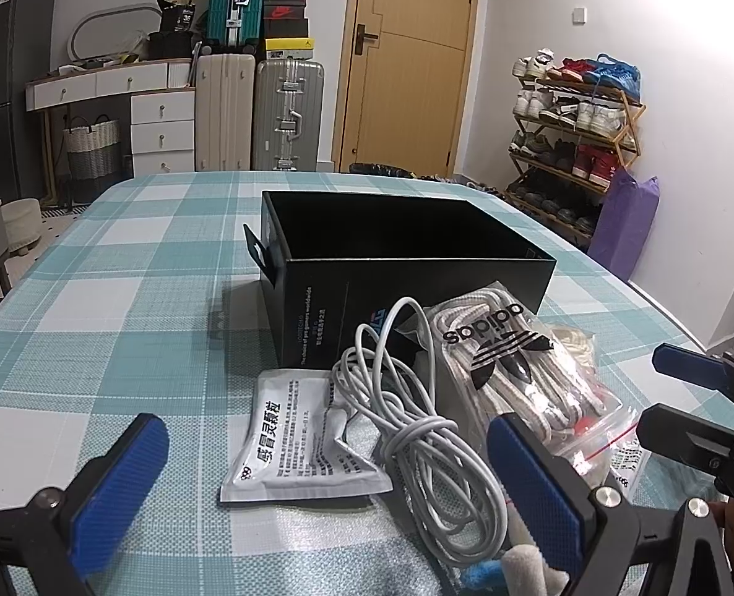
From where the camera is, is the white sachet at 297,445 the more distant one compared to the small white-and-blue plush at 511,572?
Yes.
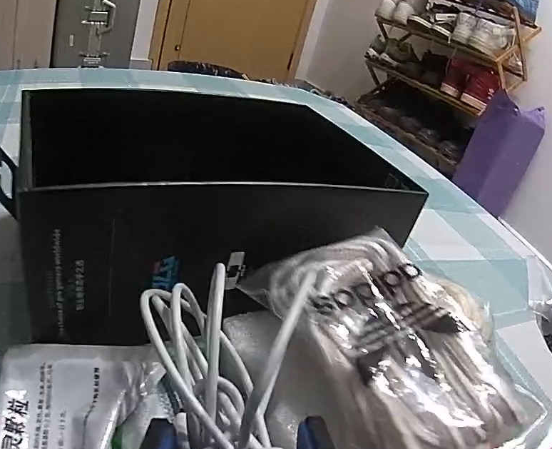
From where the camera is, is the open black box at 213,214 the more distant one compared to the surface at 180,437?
Yes.
